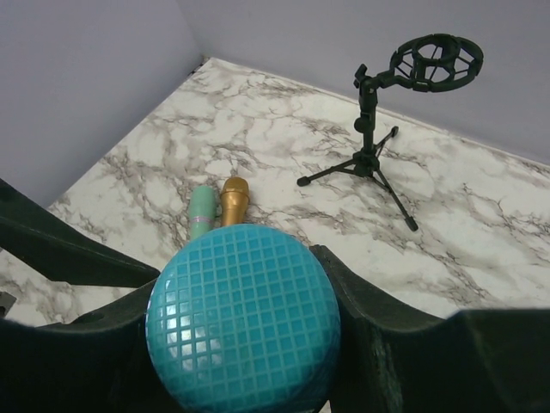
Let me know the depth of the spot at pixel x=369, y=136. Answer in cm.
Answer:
~45.6 centimetres
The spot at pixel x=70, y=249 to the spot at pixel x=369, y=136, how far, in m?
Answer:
~0.390 metres
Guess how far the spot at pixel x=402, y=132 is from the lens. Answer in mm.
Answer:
~585 millimetres
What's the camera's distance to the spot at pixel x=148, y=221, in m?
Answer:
~0.603 metres
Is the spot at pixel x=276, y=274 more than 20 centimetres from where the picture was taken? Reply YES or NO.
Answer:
NO
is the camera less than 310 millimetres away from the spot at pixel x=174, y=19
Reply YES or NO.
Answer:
NO
